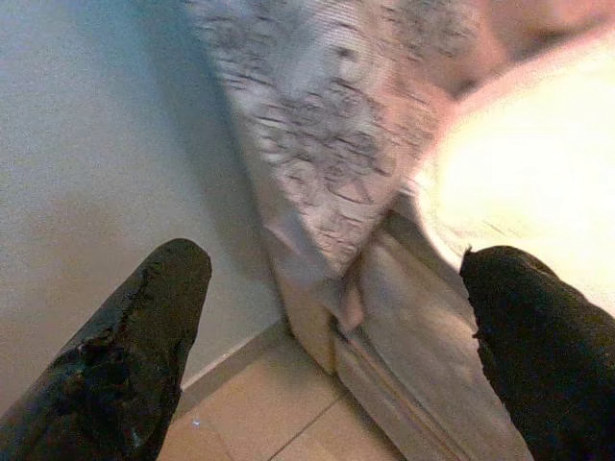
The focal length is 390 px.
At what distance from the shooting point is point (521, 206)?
0.336 metres

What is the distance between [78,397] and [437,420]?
0.559 metres

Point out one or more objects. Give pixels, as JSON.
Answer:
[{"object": "cream mattress", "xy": [538, 163]}]

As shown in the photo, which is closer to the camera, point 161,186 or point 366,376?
point 161,186

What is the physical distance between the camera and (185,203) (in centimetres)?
49.0

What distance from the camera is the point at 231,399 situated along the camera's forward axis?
2.698 feet

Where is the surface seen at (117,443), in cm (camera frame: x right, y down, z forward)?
(-2.9, 3.3, 5.9)

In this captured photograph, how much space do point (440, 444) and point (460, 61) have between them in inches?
20.40

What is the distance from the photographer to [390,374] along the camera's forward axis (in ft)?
1.871

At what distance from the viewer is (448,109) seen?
1.353 ft

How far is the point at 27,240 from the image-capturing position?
0.400 metres

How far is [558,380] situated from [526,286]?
1.9 centimetres

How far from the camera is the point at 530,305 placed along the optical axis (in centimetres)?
7.6

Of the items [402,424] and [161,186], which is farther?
[402,424]

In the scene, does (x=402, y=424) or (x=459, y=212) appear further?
(x=402, y=424)

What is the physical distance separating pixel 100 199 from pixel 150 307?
0.401 meters

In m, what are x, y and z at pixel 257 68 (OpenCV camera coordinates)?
(-0.031, -0.097, 0.243)

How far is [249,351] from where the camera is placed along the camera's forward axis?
836 mm
